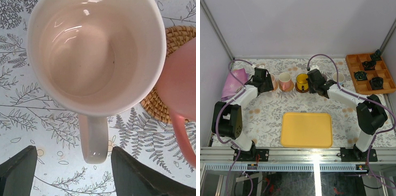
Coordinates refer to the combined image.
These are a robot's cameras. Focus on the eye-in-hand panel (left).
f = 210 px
In the left-right direction, the glossy pale pink cup at (93, 47) is displaced from the claw by 19mm right.
The remaining forward travel before the fingers are even with the woven tan coaster at (157, 108) is 79mm.
The gripper's remaining advance to be level with the glossy pale pink cup at (93, 47) is 111mm.
Taken left-right from the claw, the woven tan coaster at (157, 108) is located 92mm right.
